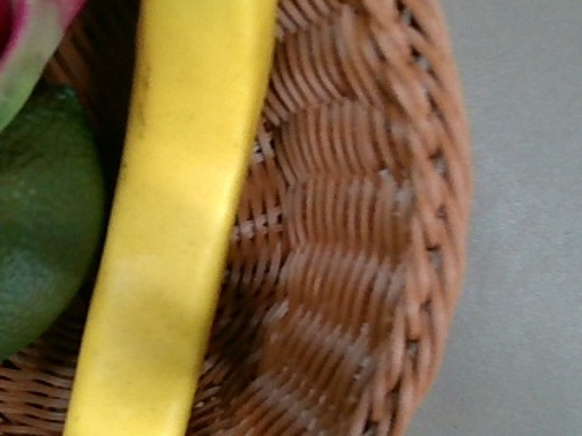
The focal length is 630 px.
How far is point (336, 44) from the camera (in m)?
0.15
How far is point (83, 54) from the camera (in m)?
0.19
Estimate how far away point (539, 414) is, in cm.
23.3
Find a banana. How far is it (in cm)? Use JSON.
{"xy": [206, 29], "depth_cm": 14.3}
